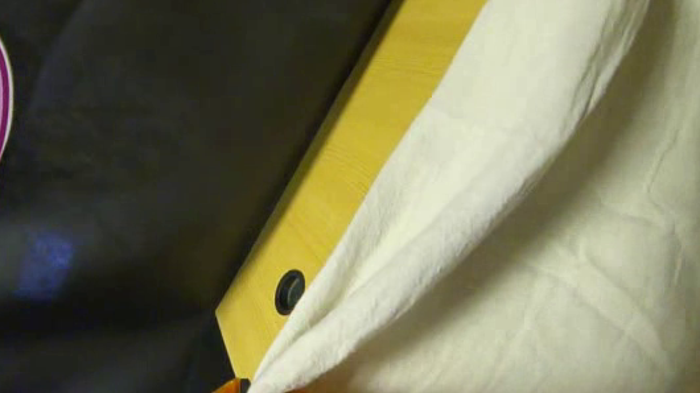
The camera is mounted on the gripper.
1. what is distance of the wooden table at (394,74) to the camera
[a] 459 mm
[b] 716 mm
a
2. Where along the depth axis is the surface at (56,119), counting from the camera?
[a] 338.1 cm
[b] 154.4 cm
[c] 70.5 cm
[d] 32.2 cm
d
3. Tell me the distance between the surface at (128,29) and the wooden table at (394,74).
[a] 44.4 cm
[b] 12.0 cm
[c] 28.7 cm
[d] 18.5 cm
c
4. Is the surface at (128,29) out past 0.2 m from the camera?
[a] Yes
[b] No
a
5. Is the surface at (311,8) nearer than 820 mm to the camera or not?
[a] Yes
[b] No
a
